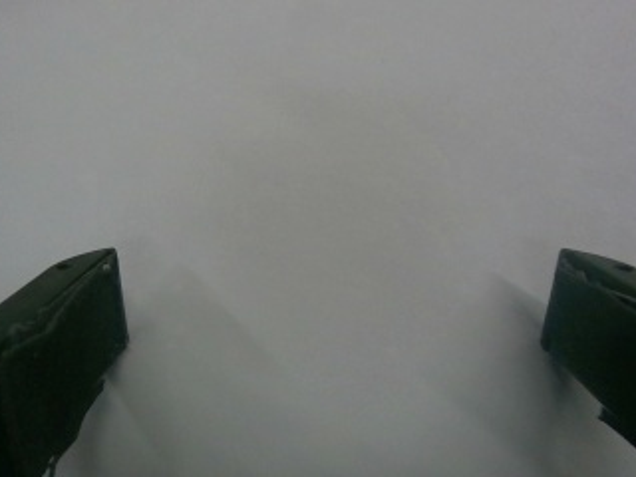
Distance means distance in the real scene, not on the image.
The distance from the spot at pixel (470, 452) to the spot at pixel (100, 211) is 12 centimeters.
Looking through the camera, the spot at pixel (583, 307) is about 8 centimeters away.
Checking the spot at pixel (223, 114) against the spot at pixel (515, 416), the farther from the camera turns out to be the spot at pixel (223, 114).
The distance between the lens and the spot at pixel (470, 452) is 11 centimeters.
